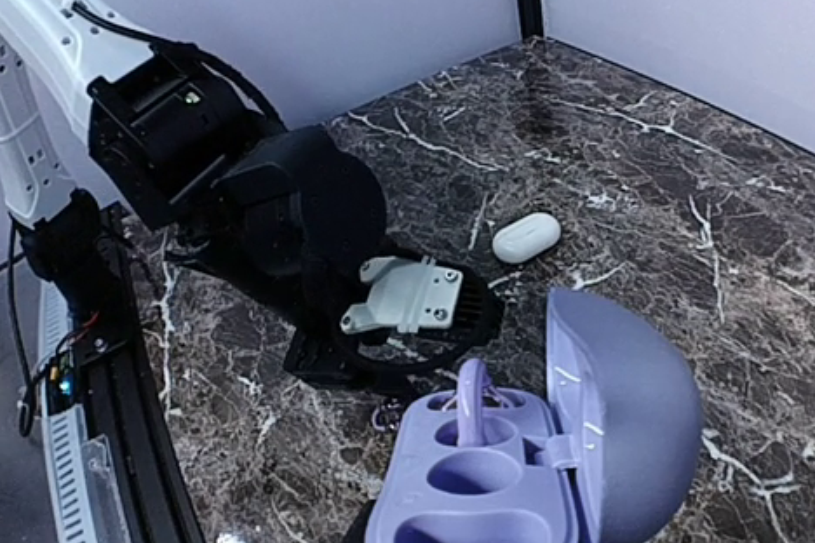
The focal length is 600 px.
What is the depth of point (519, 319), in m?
0.488
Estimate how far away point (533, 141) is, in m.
0.701
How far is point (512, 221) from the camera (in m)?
0.589
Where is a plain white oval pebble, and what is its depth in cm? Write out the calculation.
Position in the image: (532, 234)
Edge pixels: (495, 255), (556, 221)
Apparent size = √((556 - 495)² + (255 - 221)²) = 70 px
Real size ≈ 6.5 cm
Depth = focal length · real size / apparent size = 600 · 6.5 / 70 = 55.7 cm
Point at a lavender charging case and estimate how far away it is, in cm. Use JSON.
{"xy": [509, 489], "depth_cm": 7.5}
